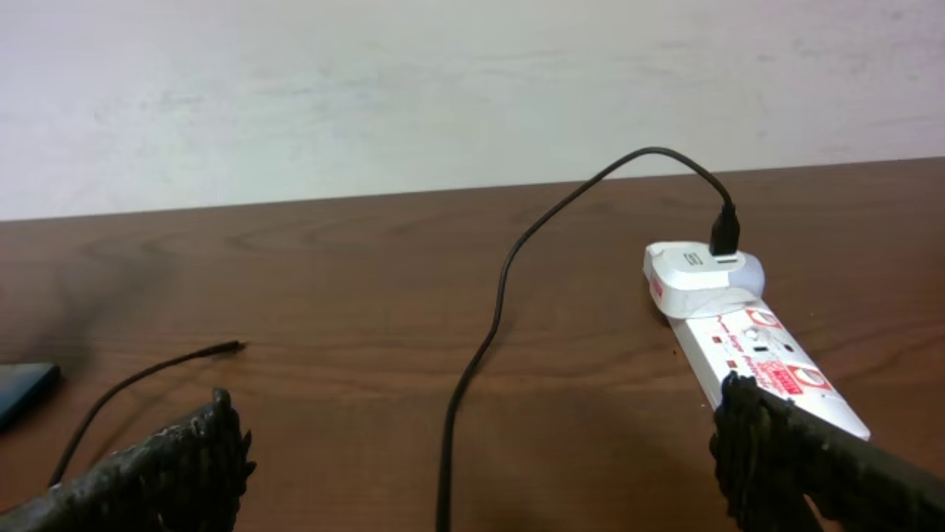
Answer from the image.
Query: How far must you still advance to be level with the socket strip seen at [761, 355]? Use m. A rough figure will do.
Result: roughly 0.17 meters
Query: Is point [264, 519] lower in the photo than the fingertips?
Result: yes
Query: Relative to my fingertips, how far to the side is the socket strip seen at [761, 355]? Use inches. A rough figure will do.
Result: 7 inches right
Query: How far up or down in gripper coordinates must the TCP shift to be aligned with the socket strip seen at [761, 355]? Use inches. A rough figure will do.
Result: 4 inches down
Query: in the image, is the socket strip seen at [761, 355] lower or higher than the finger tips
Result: higher
